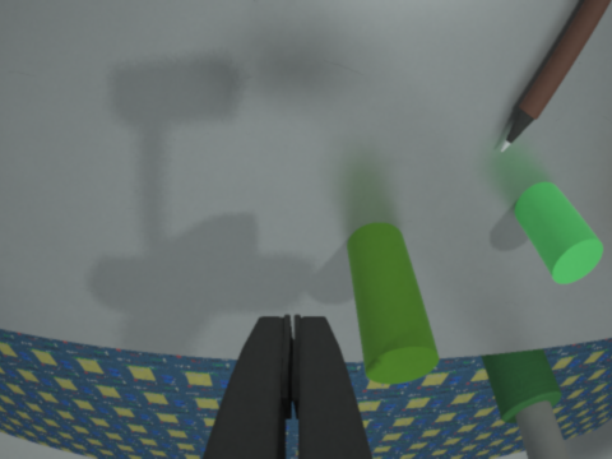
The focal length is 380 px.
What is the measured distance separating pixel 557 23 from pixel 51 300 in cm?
38.8

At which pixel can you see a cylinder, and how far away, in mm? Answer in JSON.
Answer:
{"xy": [389, 306], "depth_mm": 173}

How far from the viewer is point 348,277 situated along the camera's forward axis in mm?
249

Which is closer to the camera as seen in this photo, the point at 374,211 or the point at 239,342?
the point at 374,211

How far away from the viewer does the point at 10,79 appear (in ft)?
0.494

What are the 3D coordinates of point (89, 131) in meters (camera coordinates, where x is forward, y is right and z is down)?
(0.176, -0.114, -0.051)

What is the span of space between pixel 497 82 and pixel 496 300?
179 millimetres

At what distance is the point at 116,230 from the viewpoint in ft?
0.717

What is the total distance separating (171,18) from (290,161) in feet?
0.299

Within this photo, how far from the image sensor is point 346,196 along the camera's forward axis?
20.8 centimetres

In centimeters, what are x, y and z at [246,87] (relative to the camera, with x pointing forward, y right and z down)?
(16.6, -2.8, -6.5)

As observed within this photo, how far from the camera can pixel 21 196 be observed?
199 millimetres

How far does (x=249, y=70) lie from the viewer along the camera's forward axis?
0.161m

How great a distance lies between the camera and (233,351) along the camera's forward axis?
306mm

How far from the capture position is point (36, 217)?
0.210 m

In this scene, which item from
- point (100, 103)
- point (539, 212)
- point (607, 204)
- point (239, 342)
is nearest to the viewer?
point (100, 103)

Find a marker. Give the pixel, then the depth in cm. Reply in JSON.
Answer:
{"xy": [557, 66], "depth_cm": 14.6}

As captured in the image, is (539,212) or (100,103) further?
(539,212)

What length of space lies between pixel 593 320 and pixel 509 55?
31.2cm
